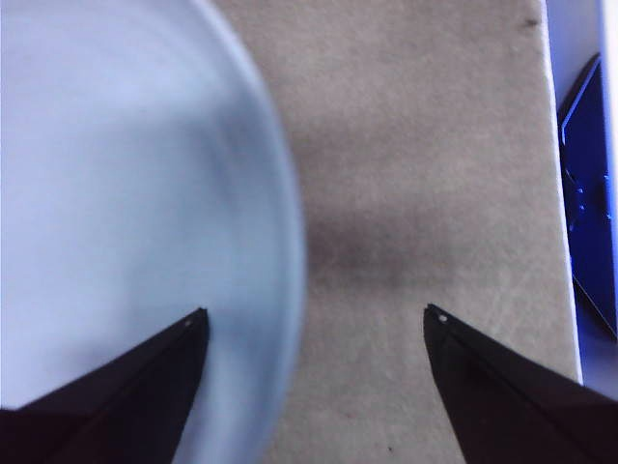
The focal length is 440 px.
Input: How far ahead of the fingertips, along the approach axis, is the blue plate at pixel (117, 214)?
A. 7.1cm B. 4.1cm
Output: B. 4.1cm
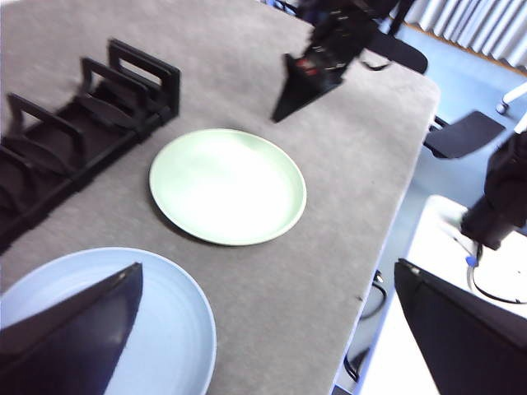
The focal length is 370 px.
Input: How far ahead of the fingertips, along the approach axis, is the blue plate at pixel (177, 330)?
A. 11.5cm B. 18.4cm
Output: B. 18.4cm
